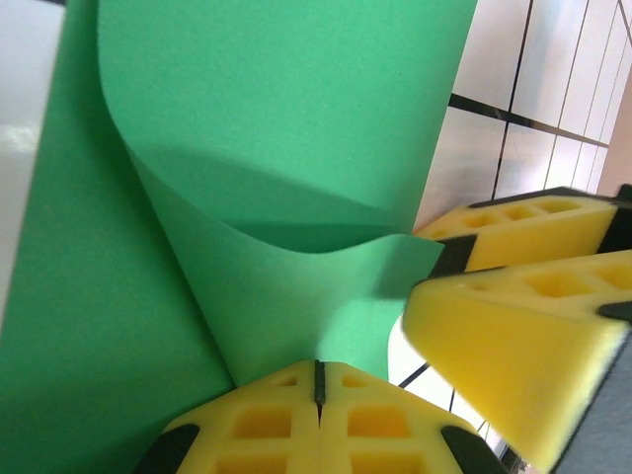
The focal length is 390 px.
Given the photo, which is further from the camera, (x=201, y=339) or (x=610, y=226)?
(x=610, y=226)

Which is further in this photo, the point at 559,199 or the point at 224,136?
the point at 559,199

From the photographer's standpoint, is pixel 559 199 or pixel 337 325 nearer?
pixel 337 325

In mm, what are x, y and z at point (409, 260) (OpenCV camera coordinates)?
(25, 6, 104)

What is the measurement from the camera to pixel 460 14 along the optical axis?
0.362ft

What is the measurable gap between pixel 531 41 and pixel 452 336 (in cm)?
14.4

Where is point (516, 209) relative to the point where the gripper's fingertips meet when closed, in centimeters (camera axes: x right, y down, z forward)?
(6.3, -4.4, 3.0)

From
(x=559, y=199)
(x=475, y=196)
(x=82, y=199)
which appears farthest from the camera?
(x=475, y=196)

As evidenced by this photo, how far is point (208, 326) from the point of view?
70 mm

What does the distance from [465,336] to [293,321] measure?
0.120ft

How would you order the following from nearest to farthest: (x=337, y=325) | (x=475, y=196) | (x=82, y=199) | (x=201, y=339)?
(x=82, y=199) → (x=201, y=339) → (x=337, y=325) → (x=475, y=196)

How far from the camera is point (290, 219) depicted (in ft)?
0.256

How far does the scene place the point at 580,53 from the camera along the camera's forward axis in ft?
0.768

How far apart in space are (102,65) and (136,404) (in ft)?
0.167

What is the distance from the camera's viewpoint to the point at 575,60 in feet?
0.753

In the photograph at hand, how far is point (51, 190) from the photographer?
4.7cm

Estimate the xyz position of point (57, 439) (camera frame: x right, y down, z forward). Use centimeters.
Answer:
(-3.7, 2.9, 5.5)

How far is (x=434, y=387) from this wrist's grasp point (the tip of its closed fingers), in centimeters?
10.1

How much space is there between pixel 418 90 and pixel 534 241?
55mm

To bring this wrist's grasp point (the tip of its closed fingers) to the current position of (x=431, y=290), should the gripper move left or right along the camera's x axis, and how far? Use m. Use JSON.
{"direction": "right", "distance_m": 0.025}

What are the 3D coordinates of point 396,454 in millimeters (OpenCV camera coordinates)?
(12, 32, 58)

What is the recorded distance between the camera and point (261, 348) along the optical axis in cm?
7.5

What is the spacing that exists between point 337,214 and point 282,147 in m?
0.023

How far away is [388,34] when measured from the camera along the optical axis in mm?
87

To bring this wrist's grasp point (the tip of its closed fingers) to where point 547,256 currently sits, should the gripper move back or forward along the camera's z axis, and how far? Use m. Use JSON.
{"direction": "forward", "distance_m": 0.020}

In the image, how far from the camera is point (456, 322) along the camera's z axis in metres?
0.084

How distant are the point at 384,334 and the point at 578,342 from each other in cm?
5.2
